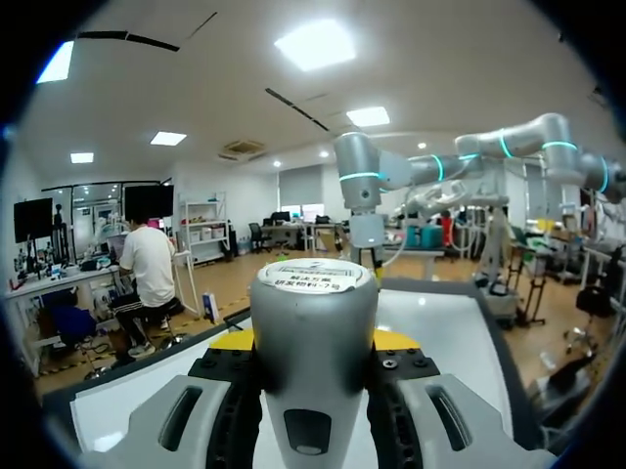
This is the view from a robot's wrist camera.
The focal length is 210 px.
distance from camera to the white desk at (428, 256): 141.5 cm
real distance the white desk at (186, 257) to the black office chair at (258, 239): 400.3 cm
